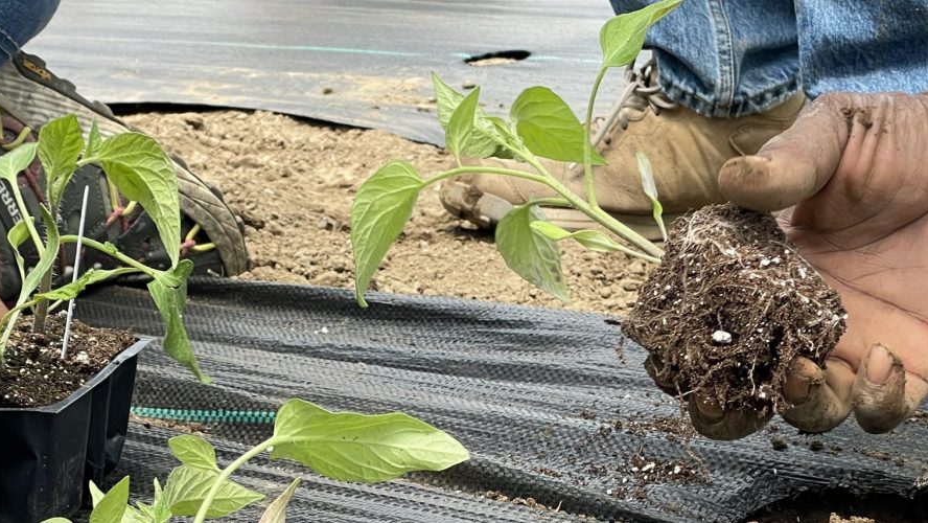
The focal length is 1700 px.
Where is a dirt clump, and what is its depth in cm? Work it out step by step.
Pixel: (732, 312)
Edge pixels: (663, 256), (822, 365)
Apparent size = sqrt((822 - 663)**2 + (365 - 256)**2) = 193 px
Real size ~ 6.6 cm
Distance = focal length * real size / apparent size = 1700 * 6.6 / 193 = 58.1 cm
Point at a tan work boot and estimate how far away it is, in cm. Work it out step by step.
Pixel: (619, 179)
Edge pixels: (446, 207), (801, 107)
Apparent size = sqrt((801 - 446)**2 + (207 - 107)**2) = 369 px
Real size ~ 22.7 cm
Distance = focal length * real size / apparent size = 1700 * 22.7 / 369 = 104.6 cm
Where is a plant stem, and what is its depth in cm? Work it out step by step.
Pixel: (567, 198)
Edge pixels: (439, 173), (662, 251)
Apparent size = sqrt((662 - 439)**2 + (251 - 173)**2) = 236 px
Real size ~ 8.5 cm
Distance = focal length * real size / apparent size = 1700 * 8.5 / 236 = 61.2 cm
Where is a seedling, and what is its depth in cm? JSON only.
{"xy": [126, 181], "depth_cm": 59.4}
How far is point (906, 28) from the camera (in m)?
0.898
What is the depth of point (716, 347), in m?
0.574
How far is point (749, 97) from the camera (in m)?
1.003
